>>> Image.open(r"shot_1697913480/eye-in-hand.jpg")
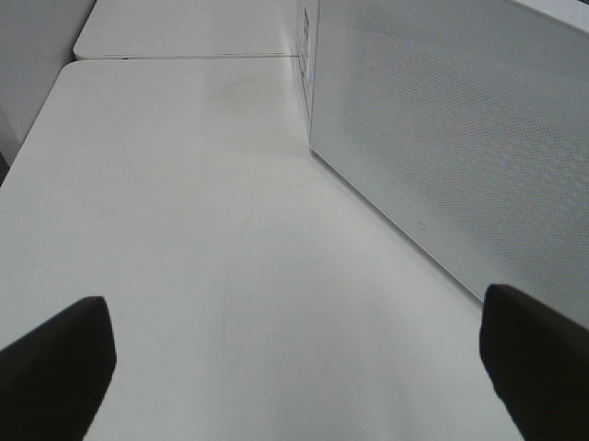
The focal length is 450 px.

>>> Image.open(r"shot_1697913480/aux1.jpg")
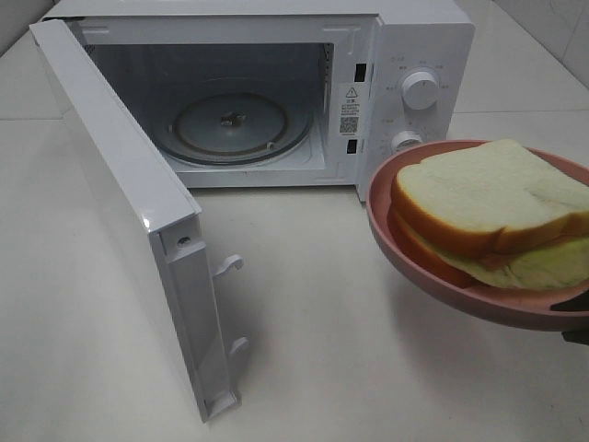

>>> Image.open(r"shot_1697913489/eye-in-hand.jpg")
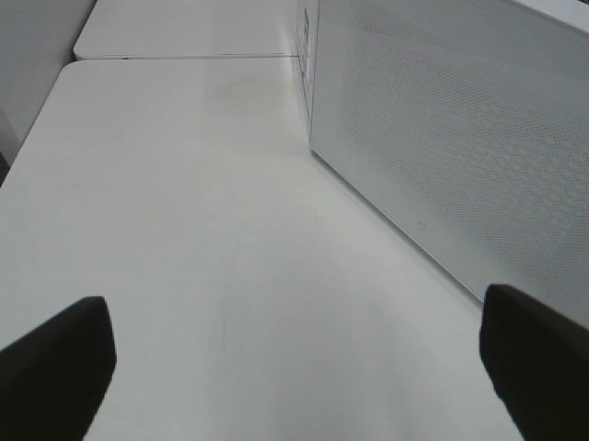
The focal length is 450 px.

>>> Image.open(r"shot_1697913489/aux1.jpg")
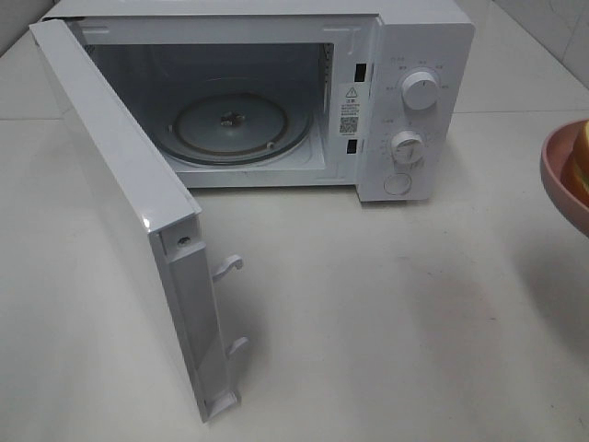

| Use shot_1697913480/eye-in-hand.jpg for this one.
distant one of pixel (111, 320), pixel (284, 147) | pixel (284, 147) |
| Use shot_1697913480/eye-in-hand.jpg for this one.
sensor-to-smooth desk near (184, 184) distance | 52 cm |
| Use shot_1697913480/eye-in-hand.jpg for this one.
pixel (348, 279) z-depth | 44 cm |
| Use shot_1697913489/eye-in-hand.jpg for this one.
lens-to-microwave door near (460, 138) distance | 35 cm |
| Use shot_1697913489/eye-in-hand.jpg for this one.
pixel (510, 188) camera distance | 33 cm |
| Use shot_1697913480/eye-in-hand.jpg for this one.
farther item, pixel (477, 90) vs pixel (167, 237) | pixel (167, 237) |
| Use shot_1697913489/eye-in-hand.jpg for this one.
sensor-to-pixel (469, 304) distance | 42 cm |
